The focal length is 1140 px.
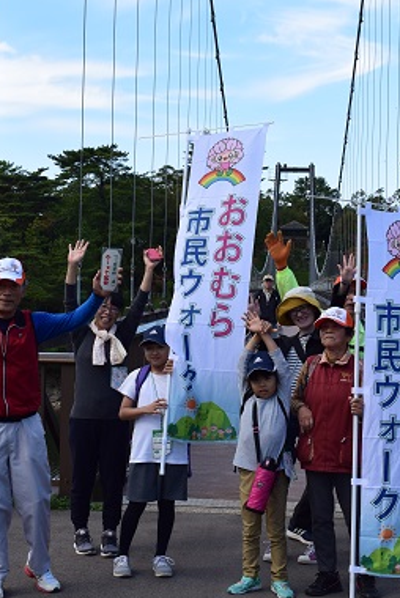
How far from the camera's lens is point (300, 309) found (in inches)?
236

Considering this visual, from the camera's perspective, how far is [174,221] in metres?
33.5

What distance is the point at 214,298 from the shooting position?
5651 mm

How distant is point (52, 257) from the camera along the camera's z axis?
112ft

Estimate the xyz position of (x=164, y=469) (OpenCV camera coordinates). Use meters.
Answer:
(-0.17, 0.83, 5.53)

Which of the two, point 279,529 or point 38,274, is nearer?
point 279,529

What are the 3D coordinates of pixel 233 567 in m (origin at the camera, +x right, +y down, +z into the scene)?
(0.17, 1.38, 5.81)

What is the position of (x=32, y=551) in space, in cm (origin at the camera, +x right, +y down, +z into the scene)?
(-78, 117, 525)

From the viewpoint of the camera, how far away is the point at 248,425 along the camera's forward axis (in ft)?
17.7

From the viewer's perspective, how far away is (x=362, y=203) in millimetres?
5262

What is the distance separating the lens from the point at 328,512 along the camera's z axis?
5.34 metres

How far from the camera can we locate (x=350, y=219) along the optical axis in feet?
159

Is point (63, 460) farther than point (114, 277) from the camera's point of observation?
Yes

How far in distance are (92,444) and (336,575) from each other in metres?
1.46

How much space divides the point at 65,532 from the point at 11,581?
46.2 inches

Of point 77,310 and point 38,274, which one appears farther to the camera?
point 38,274

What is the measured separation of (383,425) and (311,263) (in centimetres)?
4914

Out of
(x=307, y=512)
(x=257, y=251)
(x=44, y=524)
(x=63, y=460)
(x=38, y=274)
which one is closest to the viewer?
(x=44, y=524)

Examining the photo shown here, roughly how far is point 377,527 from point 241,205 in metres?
1.72

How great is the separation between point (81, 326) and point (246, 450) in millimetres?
1039

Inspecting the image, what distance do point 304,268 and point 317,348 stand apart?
5863 cm

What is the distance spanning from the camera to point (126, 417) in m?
5.65

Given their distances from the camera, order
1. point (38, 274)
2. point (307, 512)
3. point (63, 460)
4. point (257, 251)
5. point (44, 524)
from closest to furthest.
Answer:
1. point (44, 524)
2. point (307, 512)
3. point (63, 460)
4. point (38, 274)
5. point (257, 251)
